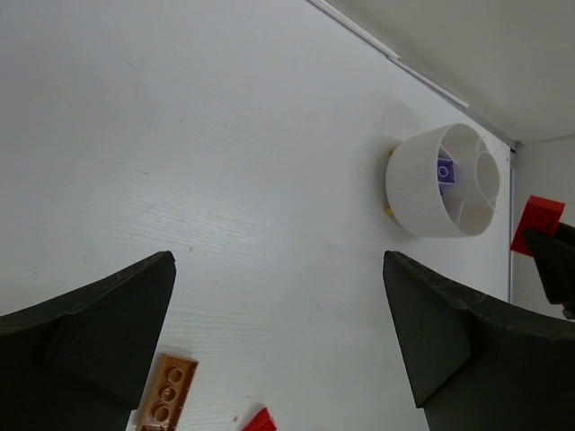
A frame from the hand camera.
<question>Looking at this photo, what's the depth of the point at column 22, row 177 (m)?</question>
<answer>0.263 metres.</answer>
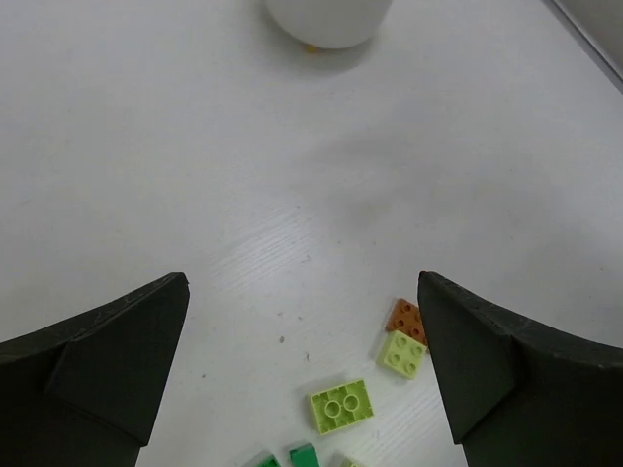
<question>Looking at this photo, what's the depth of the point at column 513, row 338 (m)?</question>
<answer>0.079 metres.</answer>
